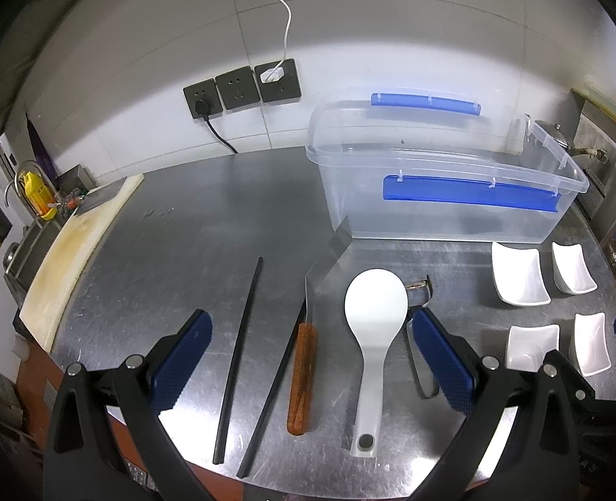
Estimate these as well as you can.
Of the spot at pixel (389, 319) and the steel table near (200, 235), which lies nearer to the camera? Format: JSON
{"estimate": "spot at pixel (389, 319)"}
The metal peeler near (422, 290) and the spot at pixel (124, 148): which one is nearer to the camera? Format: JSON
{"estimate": "metal peeler near (422, 290)"}
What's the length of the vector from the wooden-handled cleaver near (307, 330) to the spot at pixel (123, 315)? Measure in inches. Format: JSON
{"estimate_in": 12.4}
